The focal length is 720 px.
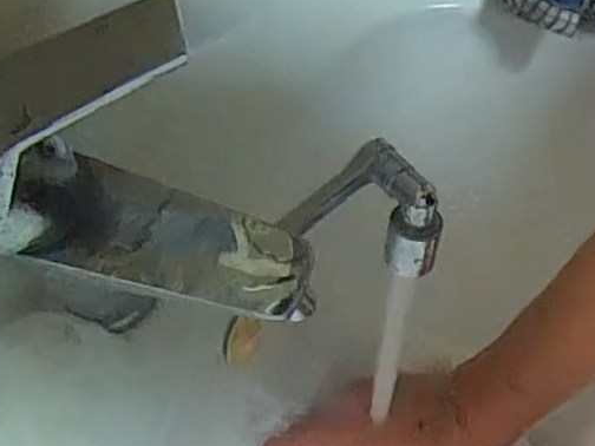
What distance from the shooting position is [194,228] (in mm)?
282

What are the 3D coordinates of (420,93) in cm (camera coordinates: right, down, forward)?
(9.2, -9.6, 52.5)

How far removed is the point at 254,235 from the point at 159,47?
0.083m

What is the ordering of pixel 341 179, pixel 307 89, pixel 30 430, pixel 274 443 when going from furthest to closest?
pixel 307 89
pixel 274 443
pixel 30 430
pixel 341 179

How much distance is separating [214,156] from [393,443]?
214 millimetres

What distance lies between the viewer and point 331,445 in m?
0.454

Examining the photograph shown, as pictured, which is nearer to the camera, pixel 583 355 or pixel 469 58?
pixel 583 355

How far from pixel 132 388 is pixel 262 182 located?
0.532 ft

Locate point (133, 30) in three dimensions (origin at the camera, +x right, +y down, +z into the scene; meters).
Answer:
(-0.050, -0.060, 0.225)

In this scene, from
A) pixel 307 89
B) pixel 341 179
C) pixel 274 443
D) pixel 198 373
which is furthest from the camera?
pixel 307 89

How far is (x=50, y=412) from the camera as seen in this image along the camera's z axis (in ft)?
1.241

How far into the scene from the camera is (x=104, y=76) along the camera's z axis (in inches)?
9.16

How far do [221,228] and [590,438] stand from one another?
12.55 inches

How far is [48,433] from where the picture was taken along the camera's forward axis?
37.7cm

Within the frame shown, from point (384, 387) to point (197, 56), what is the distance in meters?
0.235

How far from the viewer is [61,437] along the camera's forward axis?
38.0 cm

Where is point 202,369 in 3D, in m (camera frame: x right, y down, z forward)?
(-0.050, 0.079, 0.411)

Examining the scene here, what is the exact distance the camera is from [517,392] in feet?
1.327

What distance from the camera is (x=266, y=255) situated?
0.278m

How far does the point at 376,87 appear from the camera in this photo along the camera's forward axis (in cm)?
52.1

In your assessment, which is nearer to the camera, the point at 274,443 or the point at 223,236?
the point at 223,236

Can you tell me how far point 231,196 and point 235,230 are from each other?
0.219m

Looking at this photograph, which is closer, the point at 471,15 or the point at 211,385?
the point at 211,385
